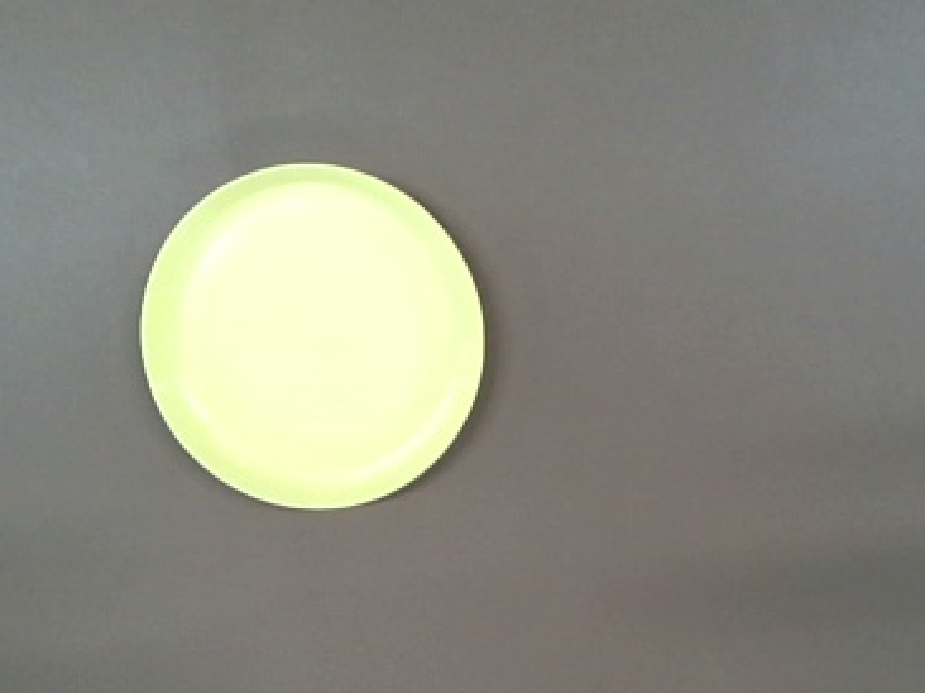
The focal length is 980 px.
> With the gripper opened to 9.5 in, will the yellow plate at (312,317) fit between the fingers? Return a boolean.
True
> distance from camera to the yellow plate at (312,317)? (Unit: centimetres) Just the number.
53.0
